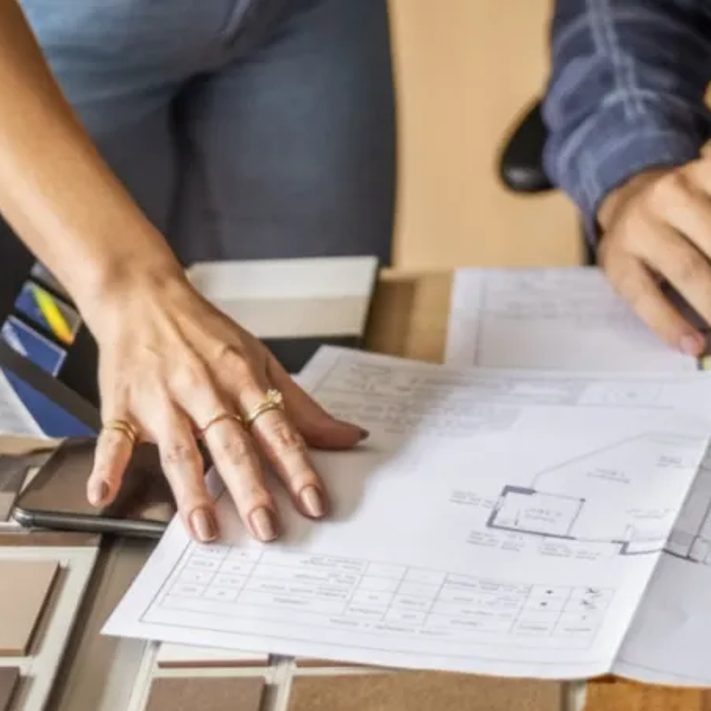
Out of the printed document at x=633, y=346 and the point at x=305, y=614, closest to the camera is the point at x=305, y=614.
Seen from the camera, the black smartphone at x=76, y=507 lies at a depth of 114 centimetres.
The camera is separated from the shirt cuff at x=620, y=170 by 145 centimetres.
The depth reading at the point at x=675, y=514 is 111 centimetres.
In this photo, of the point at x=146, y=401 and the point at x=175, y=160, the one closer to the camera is the point at x=146, y=401.
